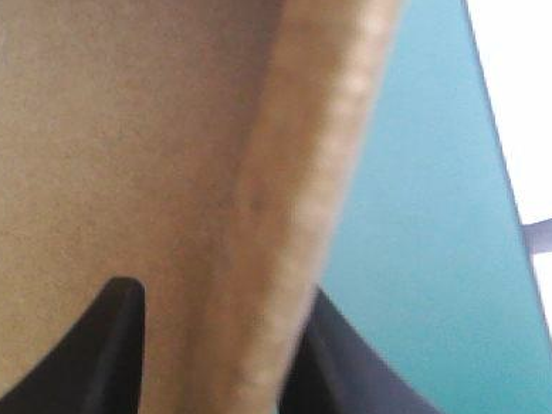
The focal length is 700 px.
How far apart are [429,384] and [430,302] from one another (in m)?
0.028

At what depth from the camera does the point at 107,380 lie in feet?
0.284

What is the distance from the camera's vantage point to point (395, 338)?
0.820ft

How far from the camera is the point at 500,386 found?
257 millimetres

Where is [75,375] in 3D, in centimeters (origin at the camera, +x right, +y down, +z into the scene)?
(-2.5, 2.1, 8.6)

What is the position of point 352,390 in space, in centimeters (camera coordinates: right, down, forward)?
(0.9, 2.2, 8.8)

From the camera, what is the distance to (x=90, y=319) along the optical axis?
3.96 inches

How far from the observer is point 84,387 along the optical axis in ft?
0.275

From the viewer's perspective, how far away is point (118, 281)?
0.383ft

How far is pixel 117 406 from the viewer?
9.3 cm

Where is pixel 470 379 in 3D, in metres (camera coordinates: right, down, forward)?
(0.066, 0.058, 0.255)

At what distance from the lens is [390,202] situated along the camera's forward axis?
0.247 meters

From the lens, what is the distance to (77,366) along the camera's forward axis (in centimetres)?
8.9
